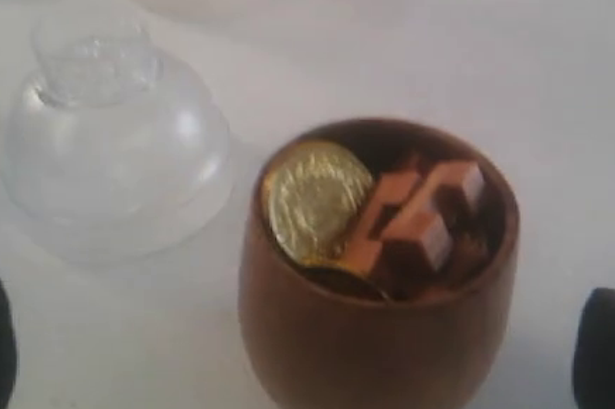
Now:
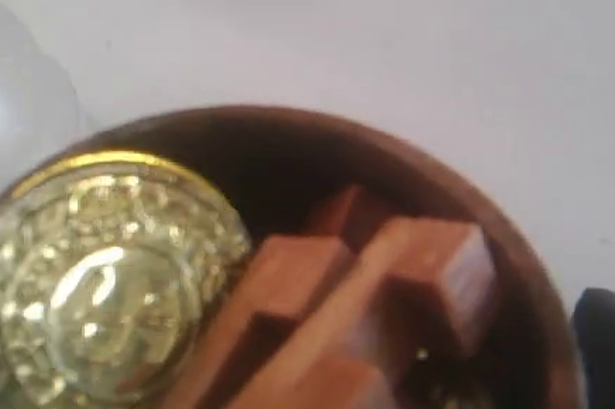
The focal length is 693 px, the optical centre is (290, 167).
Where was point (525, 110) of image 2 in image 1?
[503, 132]
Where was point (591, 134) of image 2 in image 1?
[545, 146]
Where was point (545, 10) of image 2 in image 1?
[514, 68]
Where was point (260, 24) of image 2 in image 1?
[325, 80]
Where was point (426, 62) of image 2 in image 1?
[438, 103]
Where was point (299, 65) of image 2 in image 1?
[355, 106]
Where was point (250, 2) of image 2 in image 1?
[316, 65]
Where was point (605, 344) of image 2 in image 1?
on the gripper
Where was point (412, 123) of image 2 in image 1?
hidden
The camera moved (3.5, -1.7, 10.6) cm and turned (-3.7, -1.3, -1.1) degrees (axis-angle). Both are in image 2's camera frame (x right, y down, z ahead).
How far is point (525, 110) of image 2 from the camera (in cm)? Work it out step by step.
In image 1: (503, 132)
Lens distortion: small
With the camera's turn undone = (503, 132) rotated by (3.7, 1.3, 1.1) degrees = (523, 91)
Disparity in y = 91 - 110 = -19 px
Pixels from centre = 91 - 167 = -76 px
Depth = (focal length * move down - pixels from centre * move ahead) / disparity = (693 * (-1.7) - (-76) * 10.6) / (-19) = (-1178.1 - (-805.6)) / (-19) = -372.5 / (-19) = 19.6 cm
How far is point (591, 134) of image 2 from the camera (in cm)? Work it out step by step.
In image 1: (545, 146)
Lens distortion: small
With the camera's turn undone = (545, 146) rotated by (3.7, 1.3, 1.1) degrees = (565, 106)
Disparity in y = 106 - 134 = -28 px
Pixels from centre = 106 - 167 = -61 px
Depth = (focal length * move down - pixels from centre * move ahead) / disparity = (693 * (-1.7) - (-61) * 10.6) / (-28) = (-1178.1 - (-646.6)) / (-28) = -531.5 / (-28) = 19.0 cm
